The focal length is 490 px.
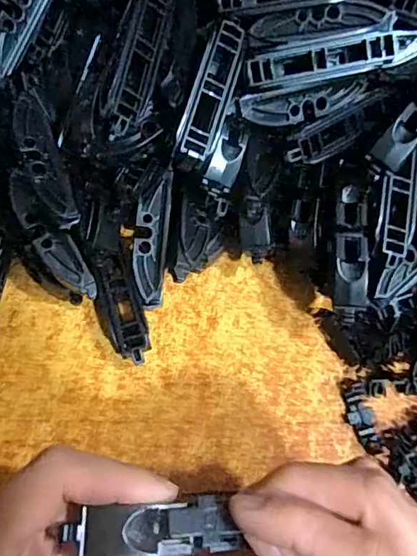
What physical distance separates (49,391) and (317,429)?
140mm

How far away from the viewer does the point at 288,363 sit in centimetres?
26.7

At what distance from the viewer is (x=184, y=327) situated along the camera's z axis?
27.6 centimetres

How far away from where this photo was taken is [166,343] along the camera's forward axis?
27.3 centimetres

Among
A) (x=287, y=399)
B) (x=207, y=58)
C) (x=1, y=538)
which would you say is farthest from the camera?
(x=287, y=399)

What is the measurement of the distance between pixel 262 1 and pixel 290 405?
21.1 centimetres

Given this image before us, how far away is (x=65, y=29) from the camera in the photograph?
0.271 m

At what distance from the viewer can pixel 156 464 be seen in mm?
250

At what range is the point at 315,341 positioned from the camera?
0.271 m

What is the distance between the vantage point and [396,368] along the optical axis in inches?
10.23

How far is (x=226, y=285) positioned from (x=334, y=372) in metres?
0.075

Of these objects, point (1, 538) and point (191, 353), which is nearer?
point (1, 538)

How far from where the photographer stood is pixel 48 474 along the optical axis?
0.521 feet

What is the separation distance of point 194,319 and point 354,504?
5.47 inches

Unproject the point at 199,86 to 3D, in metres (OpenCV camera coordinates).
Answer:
(-0.004, -0.092, 0.230)

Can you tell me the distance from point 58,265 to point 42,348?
0.160 ft

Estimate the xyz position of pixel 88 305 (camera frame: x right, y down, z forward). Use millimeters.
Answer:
(-68, 15, 282)

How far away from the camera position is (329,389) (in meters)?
0.262

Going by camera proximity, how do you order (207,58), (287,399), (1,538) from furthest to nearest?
1. (287,399)
2. (207,58)
3. (1,538)

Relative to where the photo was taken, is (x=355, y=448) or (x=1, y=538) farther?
(x=355, y=448)

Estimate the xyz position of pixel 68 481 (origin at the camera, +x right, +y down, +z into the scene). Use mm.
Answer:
(-44, 63, 160)

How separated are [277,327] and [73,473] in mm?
143
